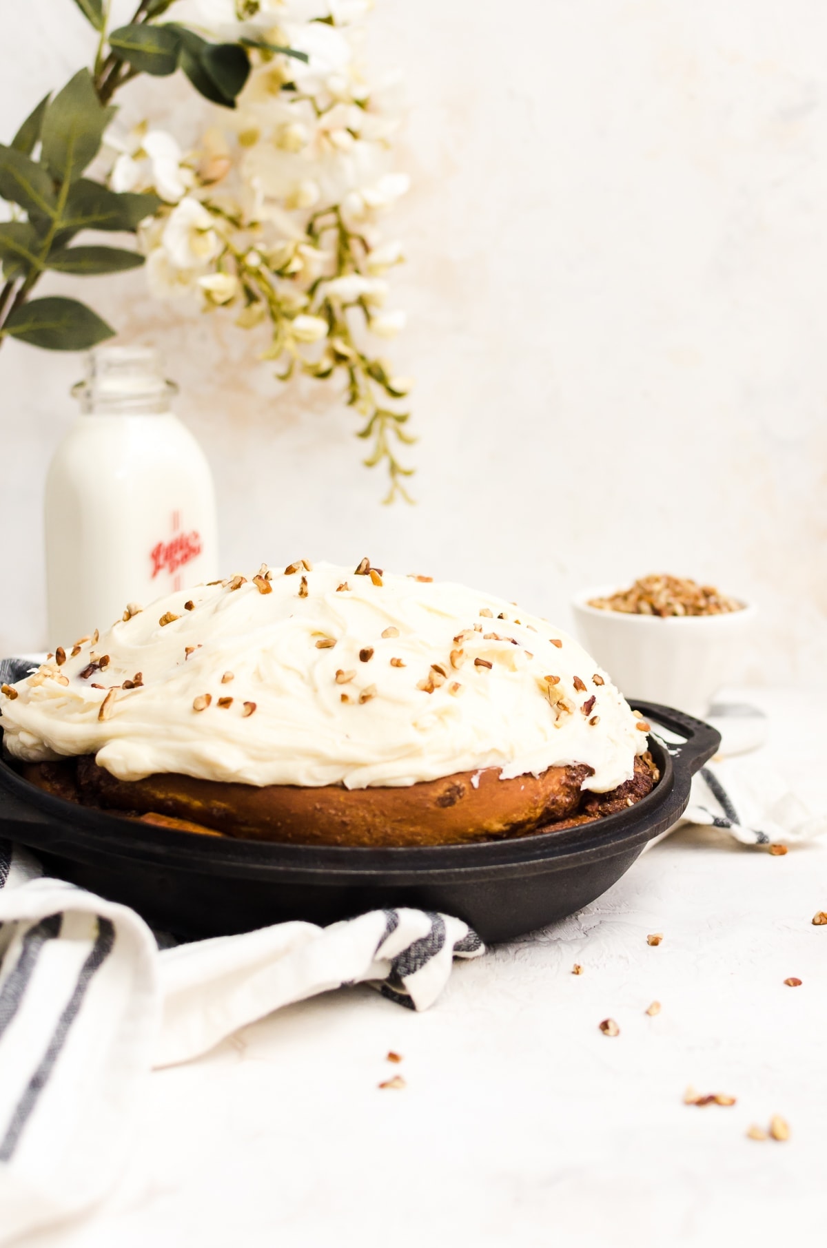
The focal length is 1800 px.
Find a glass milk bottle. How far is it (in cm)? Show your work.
Position in the image: (125, 499)
Opposite edges: (107, 627), (143, 347)
Size in the image = sqrt((143 - 107)**2 + (627 - 347)**2) = 282 px
Actual size ~ 13.8 cm
Depth = focal length * actual size / size in the image = 1800 * 13.8 / 282 = 88.1 cm
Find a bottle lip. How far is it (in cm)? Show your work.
Position in the image: (124, 381)
Opposite edges: (76, 382), (174, 382)
Size in the image = 174 - 76 = 98 px
Actual size ~ 4.8 cm
Depth = focal length * actual size / size in the image = 1800 * 4.8 / 98 = 88.2 cm
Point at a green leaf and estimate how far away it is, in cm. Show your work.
Position in the image: (73, 129)
Opposite edges: (60, 181), (87, 70)
Size in the image = sqrt((87 - 60)**2 + (181 - 70)**2) = 114 px
Actual size ~ 5.3 cm
Depth = focal length * actual size / size in the image = 1800 * 5.3 / 114 = 83.7 cm
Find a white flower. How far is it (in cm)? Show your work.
Position in the image: (150, 165)
Opposite edges: (110, 145), (190, 184)
Size in the image = sqrt((190 - 110)**2 + (184 - 145)**2) = 89 px
Actual size ~ 4.4 cm
Depth = focal length * actual size / size in the image = 1800 * 4.4 / 89 = 89.0 cm
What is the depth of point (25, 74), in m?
0.94
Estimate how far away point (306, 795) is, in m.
0.62
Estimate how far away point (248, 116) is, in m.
0.90
